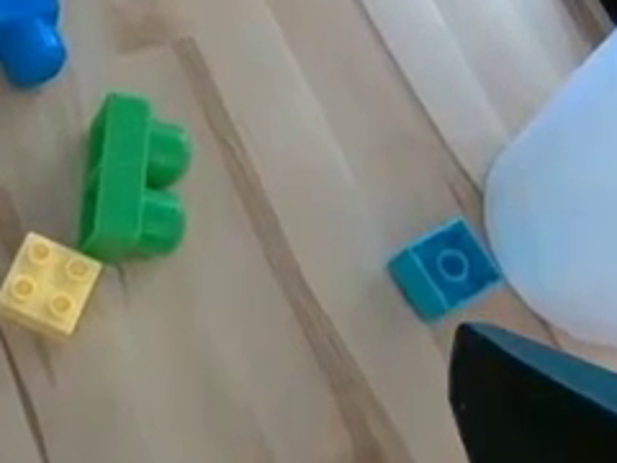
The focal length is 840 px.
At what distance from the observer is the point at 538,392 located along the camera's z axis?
0.097 metres

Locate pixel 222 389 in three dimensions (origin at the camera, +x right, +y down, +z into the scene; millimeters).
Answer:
(-35, 64, 342)

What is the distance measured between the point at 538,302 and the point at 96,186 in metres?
0.203

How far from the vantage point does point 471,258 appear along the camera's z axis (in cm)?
38.2

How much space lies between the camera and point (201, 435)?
33.2 centimetres

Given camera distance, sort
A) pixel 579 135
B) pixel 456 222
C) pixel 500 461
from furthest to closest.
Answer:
pixel 456 222
pixel 579 135
pixel 500 461

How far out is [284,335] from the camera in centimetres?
36.0

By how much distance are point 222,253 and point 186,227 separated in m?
0.019

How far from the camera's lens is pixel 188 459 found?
32.6 centimetres

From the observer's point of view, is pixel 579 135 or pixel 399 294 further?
pixel 399 294

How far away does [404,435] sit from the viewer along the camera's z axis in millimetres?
363

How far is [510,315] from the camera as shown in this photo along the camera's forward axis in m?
0.404

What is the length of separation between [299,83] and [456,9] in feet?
0.343

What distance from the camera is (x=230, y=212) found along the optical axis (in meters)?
0.373

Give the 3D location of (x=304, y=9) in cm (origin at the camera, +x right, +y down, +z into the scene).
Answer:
(-0.3, -11.0, 42.8)

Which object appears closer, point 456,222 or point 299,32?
point 456,222

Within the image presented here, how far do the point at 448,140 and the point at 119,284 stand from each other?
0.586 feet

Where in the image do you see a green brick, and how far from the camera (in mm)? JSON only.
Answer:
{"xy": [127, 176], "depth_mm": 326}
